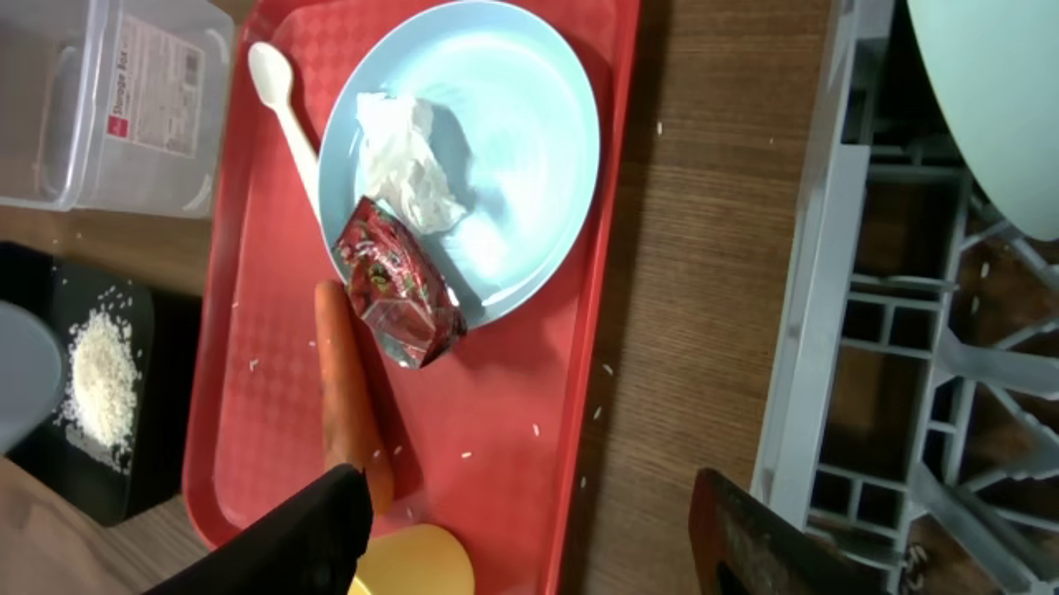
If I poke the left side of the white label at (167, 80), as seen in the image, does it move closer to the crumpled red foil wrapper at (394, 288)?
Yes.

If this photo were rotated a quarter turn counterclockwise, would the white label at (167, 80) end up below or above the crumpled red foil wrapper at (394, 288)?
Below.

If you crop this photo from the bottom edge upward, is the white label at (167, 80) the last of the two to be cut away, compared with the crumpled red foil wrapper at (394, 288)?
Yes.

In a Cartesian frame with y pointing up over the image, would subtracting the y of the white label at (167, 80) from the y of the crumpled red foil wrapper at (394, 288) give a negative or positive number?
Negative.

